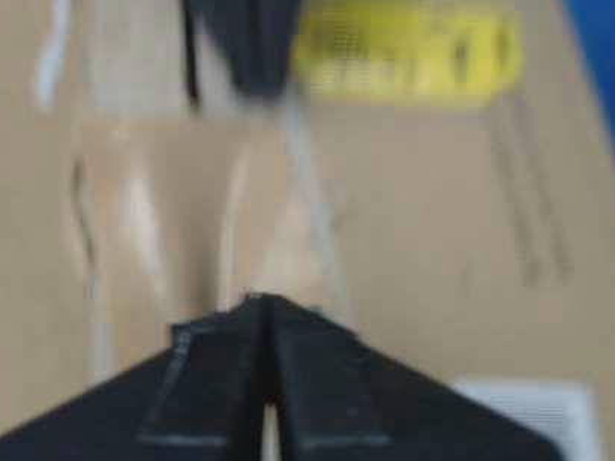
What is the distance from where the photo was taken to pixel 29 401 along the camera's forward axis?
182 mm

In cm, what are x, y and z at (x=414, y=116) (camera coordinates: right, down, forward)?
(2.6, -2.7, 23.7)

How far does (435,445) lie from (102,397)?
0.128 feet

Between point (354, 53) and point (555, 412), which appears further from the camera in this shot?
point (354, 53)

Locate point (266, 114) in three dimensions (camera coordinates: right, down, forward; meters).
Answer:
(-0.010, -0.027, 0.227)

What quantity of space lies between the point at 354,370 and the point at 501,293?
106mm

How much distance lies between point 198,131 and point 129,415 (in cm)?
12.4

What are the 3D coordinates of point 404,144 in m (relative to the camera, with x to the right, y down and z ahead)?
(0.023, -0.020, 0.231)

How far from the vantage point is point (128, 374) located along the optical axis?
120 millimetres

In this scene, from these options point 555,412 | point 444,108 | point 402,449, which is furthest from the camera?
point 444,108

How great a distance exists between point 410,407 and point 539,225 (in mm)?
125

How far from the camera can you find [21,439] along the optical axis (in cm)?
9.7

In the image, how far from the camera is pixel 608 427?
196mm

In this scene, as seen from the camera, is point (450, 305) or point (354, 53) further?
point (354, 53)

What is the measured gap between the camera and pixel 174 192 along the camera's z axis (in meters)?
0.21

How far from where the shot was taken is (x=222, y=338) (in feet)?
0.41

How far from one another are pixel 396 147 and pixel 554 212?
3.9 cm

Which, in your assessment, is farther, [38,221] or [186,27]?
[186,27]

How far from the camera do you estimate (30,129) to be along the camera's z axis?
0.723ft

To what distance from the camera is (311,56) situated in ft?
0.80

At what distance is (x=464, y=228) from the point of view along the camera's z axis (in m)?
0.22

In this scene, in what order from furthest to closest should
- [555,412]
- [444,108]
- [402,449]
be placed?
[444,108] > [555,412] > [402,449]

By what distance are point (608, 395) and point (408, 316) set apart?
0.04 meters
